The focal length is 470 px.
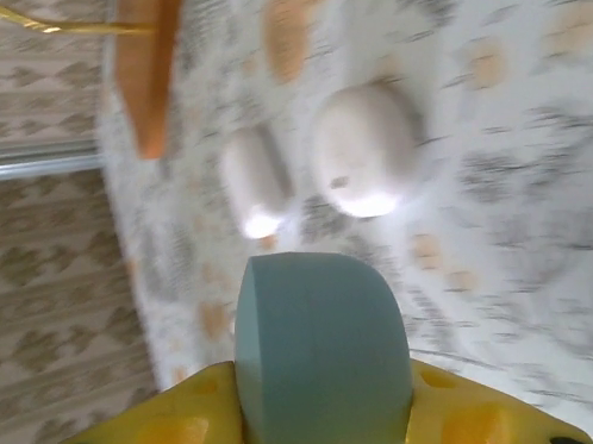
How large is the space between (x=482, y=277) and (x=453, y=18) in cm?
8.4

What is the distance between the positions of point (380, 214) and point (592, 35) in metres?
0.089

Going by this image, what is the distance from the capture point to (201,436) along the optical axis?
0.070 metres

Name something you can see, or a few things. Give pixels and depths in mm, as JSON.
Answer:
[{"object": "pale blue case", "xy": [322, 368], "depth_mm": 76}]

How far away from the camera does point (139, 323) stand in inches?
32.74

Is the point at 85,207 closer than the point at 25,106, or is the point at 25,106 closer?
the point at 25,106

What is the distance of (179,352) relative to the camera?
0.571 m

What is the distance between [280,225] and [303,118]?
70 millimetres

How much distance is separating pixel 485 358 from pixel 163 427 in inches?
4.83

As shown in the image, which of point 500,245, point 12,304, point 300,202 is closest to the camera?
point 500,245

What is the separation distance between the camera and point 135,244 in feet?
2.248

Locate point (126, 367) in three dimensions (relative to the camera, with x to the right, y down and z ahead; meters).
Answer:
(-0.288, 0.247, 0.802)

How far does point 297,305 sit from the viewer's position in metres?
0.080

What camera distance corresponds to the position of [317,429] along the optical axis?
75mm

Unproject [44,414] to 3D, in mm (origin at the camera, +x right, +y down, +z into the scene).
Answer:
(-390, 299, 734)

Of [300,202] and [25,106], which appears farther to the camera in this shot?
[25,106]

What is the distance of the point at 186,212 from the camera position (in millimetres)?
432

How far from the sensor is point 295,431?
74 mm
